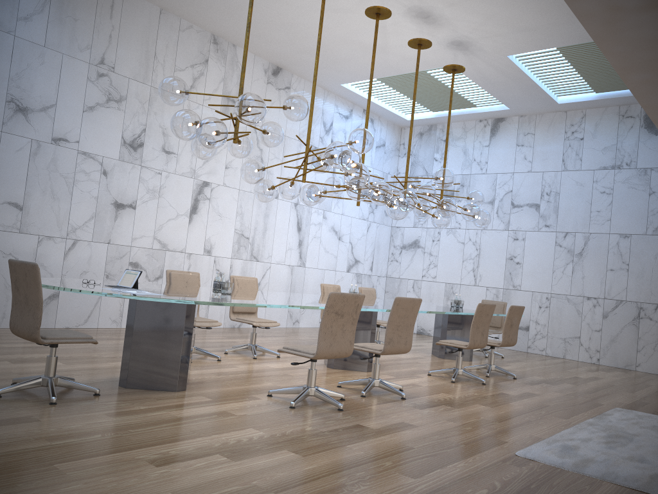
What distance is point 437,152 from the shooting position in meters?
13.5

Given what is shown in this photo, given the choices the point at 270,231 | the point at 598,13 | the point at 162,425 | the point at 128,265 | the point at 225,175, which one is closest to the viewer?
the point at 598,13

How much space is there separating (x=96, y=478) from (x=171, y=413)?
134cm

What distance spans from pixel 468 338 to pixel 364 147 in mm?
4351

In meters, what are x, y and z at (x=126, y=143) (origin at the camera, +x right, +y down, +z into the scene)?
(-3.04, -1.55, 8.58)

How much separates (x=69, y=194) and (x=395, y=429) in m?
5.86

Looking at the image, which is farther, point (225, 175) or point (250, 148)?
point (225, 175)

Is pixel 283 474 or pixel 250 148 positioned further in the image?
pixel 250 148

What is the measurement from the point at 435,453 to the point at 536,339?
8476mm

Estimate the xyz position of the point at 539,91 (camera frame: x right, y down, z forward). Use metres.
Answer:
(3.96, -2.93, 10.72)

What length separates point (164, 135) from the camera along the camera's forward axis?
9068mm

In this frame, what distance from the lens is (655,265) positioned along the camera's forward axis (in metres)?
10.4

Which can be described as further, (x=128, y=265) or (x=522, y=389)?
(x=128, y=265)

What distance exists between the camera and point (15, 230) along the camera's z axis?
293 inches

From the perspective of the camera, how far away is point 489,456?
395 centimetres

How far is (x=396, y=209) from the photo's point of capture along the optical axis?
672 cm

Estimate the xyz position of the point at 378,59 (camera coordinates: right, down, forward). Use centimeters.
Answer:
(88, -330, 1003)

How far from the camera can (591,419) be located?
5547 mm

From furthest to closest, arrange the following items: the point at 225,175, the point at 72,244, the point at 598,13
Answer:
the point at 225,175, the point at 72,244, the point at 598,13

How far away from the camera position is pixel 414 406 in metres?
5.29

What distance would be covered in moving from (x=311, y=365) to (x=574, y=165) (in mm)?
8621

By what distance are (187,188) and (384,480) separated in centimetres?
713

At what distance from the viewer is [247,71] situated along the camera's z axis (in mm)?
10314
